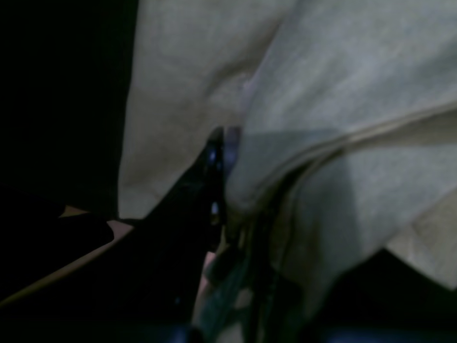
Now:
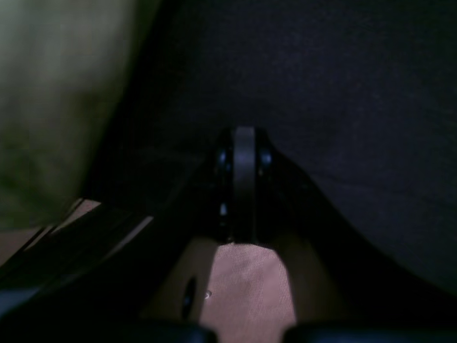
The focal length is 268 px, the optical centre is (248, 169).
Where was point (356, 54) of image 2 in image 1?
out of view
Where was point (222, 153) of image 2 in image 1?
on the gripper
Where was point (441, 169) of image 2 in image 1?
out of view
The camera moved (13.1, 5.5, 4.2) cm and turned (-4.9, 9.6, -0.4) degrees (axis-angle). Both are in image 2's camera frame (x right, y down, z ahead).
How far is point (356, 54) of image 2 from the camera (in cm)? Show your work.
In image 1: out of view, so can't triangulate
Estimated depth ≈ 13.4 cm
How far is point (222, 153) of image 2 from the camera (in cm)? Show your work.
In image 1: it moves with the camera, so can't triangulate
Estimated depth ≈ 9.3 cm
